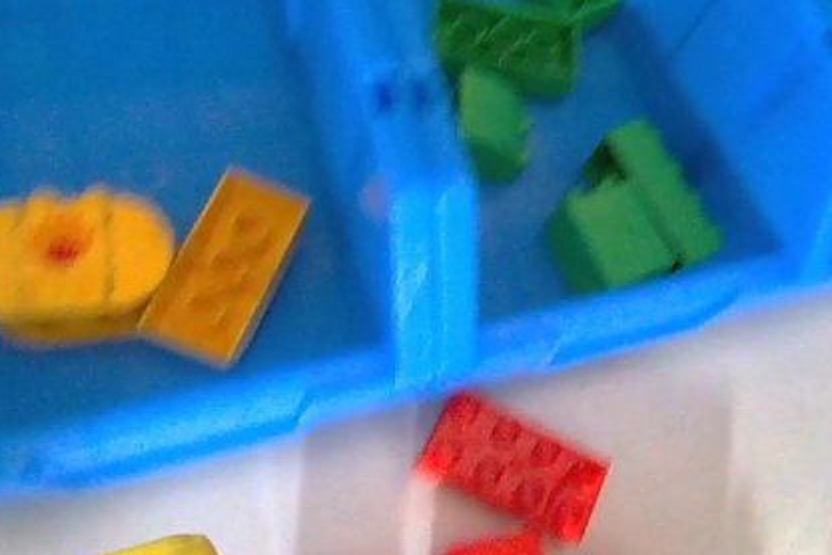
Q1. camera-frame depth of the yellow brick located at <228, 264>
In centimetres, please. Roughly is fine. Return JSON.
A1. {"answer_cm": 27}

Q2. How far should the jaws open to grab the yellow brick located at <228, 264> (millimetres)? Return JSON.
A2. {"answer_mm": 35}

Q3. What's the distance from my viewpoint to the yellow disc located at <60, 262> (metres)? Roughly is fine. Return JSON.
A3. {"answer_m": 0.24}

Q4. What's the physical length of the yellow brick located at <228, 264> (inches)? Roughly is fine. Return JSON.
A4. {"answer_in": 3}

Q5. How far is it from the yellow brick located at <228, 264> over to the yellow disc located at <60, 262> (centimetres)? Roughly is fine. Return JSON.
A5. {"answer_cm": 5}

